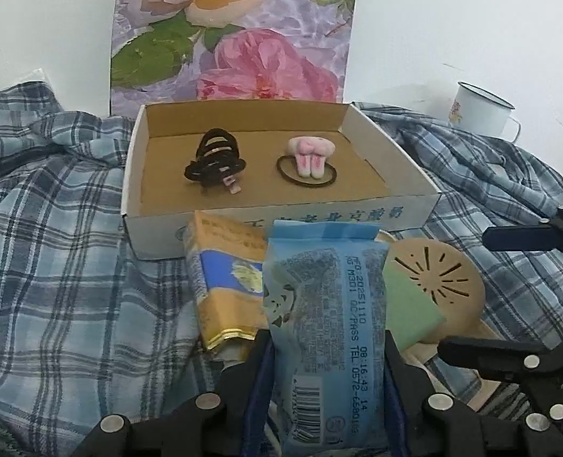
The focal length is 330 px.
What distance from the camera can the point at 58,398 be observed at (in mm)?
126

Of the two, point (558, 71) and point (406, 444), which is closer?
point (406, 444)

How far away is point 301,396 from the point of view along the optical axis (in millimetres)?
85

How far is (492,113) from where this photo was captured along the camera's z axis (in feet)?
1.363

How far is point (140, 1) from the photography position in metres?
0.292

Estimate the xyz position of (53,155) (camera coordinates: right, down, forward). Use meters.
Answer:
(-0.236, -0.078, 0.273)

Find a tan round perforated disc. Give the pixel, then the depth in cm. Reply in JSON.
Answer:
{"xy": [442, 276], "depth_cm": 19.4}

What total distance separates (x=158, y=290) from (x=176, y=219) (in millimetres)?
45

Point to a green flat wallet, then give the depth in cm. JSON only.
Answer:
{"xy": [410, 305], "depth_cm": 16.5}

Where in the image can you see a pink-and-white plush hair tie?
(306, 163)

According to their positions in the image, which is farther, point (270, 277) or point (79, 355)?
point (79, 355)

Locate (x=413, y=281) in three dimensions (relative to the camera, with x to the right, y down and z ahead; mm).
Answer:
(75, 30, 175)

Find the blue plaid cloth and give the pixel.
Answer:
[29,241]

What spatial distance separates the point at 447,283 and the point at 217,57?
0.341 meters

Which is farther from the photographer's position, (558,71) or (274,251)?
(558,71)

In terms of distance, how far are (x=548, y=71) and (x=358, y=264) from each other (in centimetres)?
84.2

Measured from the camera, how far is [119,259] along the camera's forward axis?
210 mm

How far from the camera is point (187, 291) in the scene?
195mm

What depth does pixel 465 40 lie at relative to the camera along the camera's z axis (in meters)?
0.462

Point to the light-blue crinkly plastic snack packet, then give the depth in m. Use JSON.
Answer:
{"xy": [324, 321], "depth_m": 0.091}

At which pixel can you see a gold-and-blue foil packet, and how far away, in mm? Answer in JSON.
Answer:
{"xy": [222, 278], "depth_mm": 153}

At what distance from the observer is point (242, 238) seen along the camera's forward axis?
19.0 cm

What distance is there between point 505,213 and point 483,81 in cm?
39.0
